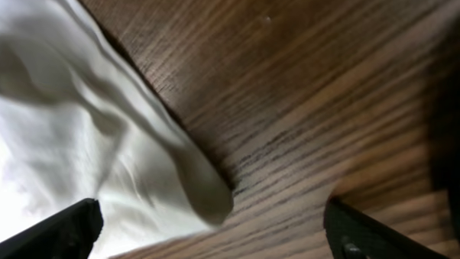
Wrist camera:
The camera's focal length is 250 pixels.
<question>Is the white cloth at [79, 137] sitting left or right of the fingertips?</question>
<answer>left</answer>
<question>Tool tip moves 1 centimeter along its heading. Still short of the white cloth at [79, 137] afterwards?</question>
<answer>Yes.</answer>
